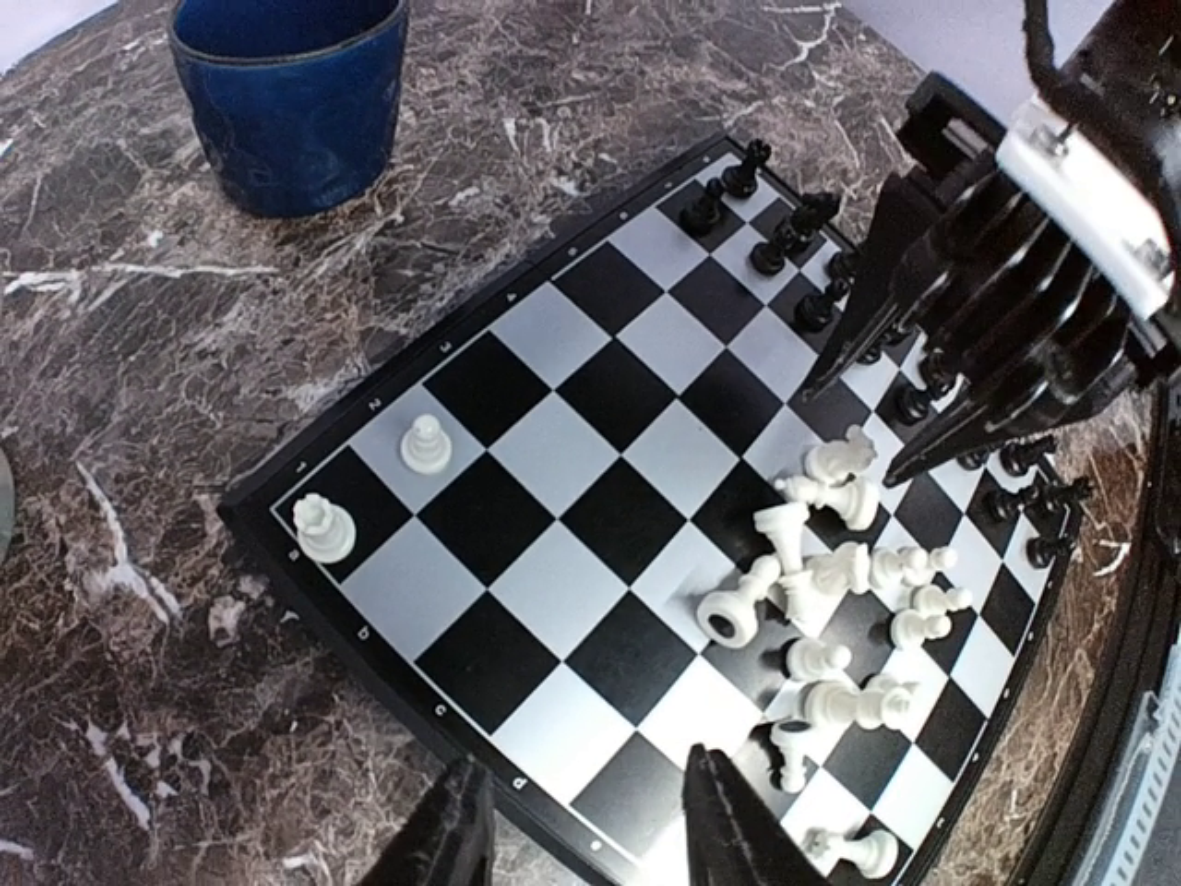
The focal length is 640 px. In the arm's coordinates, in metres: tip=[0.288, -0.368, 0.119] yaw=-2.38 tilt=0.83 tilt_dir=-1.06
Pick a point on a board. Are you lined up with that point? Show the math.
Board: at (513, 595)
Going straight down, the gripper lands at: (511, 740)
Gap right in the image ~ 0.000 m
Gap up in the image ~ 0.044 m
Image right, in the arm's axes = (cos(yaw), sin(yaw)) = (cos(-2.38), sin(-2.38)) = (-0.724, -0.690)
Image up, in the arm's axes = (-sin(yaw), cos(yaw)) = (0.690, -0.724)
Move = gap right * image right + gap up * image up = 0.000 * (-0.724, -0.690) + 0.044 * (0.690, -0.724) = (0.030, -0.032) m
New position = tip + move = (0.288, -0.368) + (0.030, -0.032) = (0.318, -0.400) m
Length of the move = sqrt(0.030**2 + (-0.032)**2) = 0.044 m
Lined up (within 0.02 m)? 0.044 >= 0.02, so no
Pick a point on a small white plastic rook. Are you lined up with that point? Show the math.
Small white plastic rook: at (727, 617)
Going straight down, the gripper lands at: (511, 740)
Gap right in the image ~ 0.063 m
Gap up in the image ~ 0.035 m
Image right, in the arm's axes = (cos(yaw), sin(yaw)) = (cos(-2.38), sin(-2.38)) = (-0.724, -0.690)
Image up, in the arm's axes = (-sin(yaw), cos(yaw)) = (0.690, -0.724)
Move = gap right * image right + gap up * image up = 0.063 * (-0.724, -0.690) + 0.035 * (0.690, -0.724) = (-0.021, -0.069) m
New position = tip + move = (0.288, -0.368) + (-0.021, -0.069) = (0.267, -0.437) m
Length of the move = sqrt((-0.021)**2 + (-0.069)**2) = 0.072 m
Lined up (within 0.02 m)? 0.072 >= 0.02, so no
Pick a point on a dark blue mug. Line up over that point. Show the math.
Dark blue mug: at (292, 82)
Going straight down, the gripper lands at: (511, 740)
Gap right in the image ~ -0.086 m
Gap up in the image ~ 0.186 m
Image right, in the arm's axes = (cos(yaw), sin(yaw)) = (cos(-2.38), sin(-2.38)) = (-0.724, -0.690)
Image up, in the arm's axes = (-sin(yaw), cos(yaw)) = (0.690, -0.724)
Move = gap right * image right + gap up * image up = -0.086 * (-0.724, -0.690) + 0.186 * (0.690, -0.724) = (0.191, -0.075) m
New position = tip + move = (0.288, -0.368) + (0.191, -0.075) = (0.479, -0.443) m
Length of the move = sqrt(0.191**2 + (-0.075)**2) = 0.205 m
Lined up to begin with (within 0.02 m)? 0.205 >= 0.02, so no
